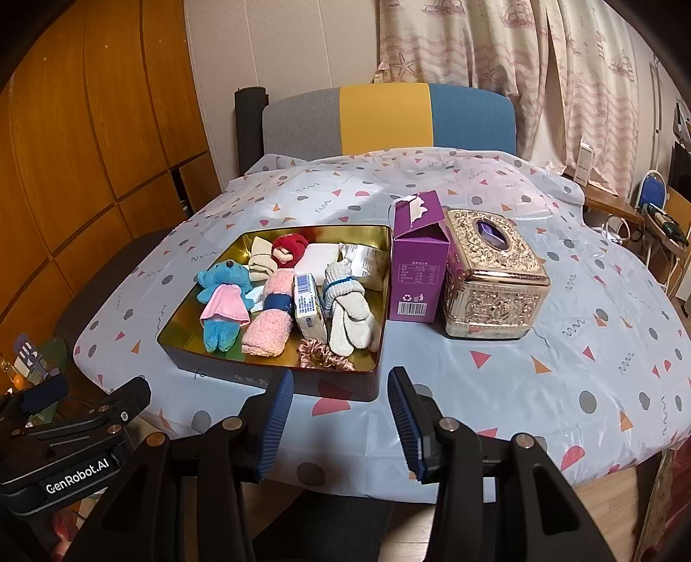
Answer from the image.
> Quick check: how far is the spot at (125, 364) from the spot at (249, 119), in inches? No need to be exact.
Around 49 inches.
> checking depth order, the spot at (241, 119) or the spot at (165, 397) nearer the camera?
The spot at (165, 397) is closer.
> What's the distance between the spot at (241, 119) and the spot at (165, 397), in inches? No need to be exact.
It's about 53 inches.
